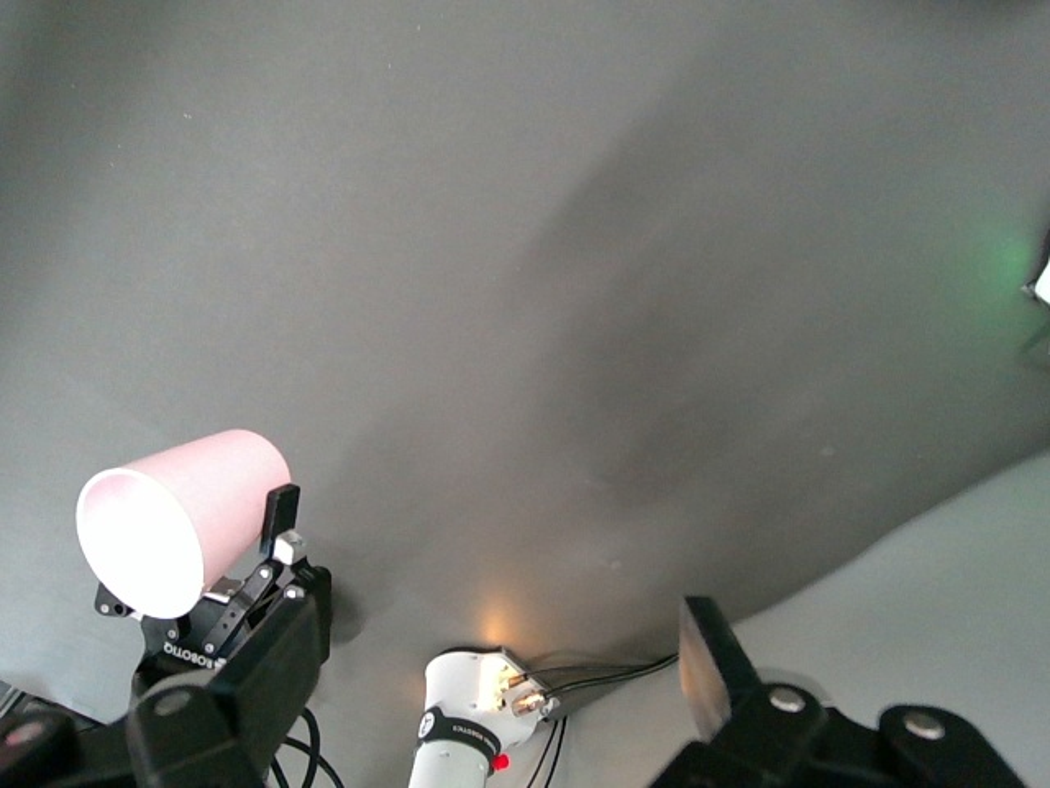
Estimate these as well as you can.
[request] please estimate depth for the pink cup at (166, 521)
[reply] Roughly 12.3 in from the viewpoint.
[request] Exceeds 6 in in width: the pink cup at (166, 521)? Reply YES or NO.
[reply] NO
